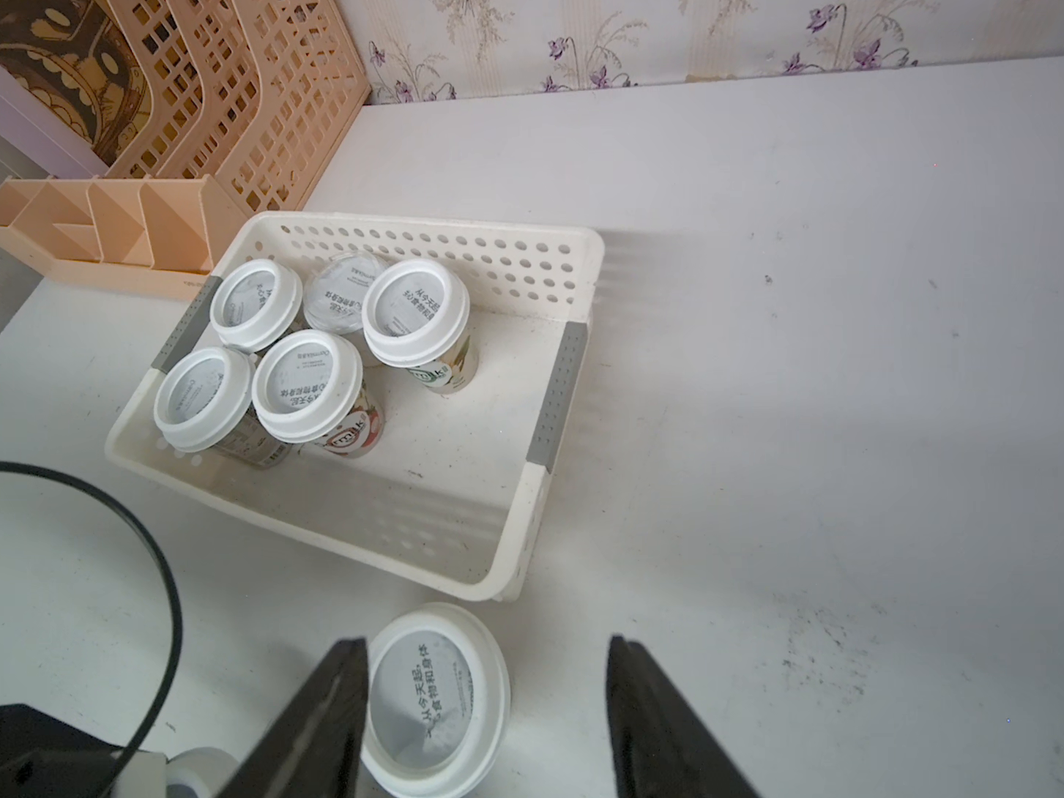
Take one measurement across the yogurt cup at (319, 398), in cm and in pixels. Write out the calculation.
True span ~ 6.6 cm
Endpoints: (308, 442), (336, 335)
Span in the image = sqrt((336 - 308)**2 + (442 - 335)**2) = 111 px
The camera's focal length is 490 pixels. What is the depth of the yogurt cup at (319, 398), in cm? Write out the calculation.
Depth = focal length * true span / span in the image = 490 * 6.6 / 111 = 29.1 cm
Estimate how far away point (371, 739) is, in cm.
21.3
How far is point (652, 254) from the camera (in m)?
0.383
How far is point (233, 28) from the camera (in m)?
0.519
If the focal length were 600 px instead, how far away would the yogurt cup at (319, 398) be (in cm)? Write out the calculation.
Depth = focal length * true span / span in the image = 600 * 6.6 / 111 = 35.7 cm
